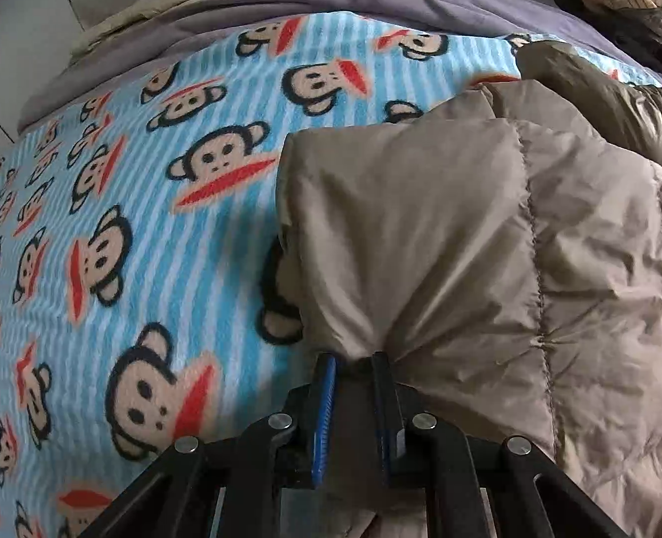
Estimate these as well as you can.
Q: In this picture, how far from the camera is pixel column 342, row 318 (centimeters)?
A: 11.1 centimeters
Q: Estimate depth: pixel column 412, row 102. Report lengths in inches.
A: 7.8 inches
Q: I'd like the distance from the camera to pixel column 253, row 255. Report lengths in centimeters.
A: 15.5 centimeters
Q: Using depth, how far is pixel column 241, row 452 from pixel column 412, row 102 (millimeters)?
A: 232 millimeters
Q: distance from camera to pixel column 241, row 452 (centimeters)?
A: 6.2 centimeters
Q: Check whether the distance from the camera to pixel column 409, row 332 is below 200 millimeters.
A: yep
